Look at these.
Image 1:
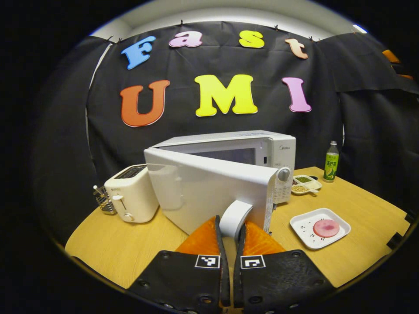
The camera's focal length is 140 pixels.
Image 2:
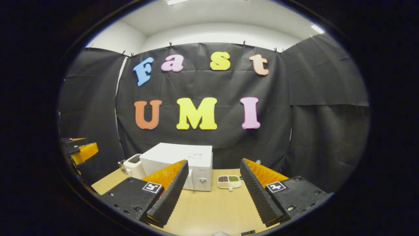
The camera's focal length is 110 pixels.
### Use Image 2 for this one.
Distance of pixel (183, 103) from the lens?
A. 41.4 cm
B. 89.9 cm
B

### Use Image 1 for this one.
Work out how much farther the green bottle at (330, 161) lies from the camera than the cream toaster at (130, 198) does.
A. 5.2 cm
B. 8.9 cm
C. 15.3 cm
B

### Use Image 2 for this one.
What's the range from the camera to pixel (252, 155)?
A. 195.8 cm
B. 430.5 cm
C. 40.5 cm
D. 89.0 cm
D

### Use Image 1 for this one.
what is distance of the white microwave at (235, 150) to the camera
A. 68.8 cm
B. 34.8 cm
B

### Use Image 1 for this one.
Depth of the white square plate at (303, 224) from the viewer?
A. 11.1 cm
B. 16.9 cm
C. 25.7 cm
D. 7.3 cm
C

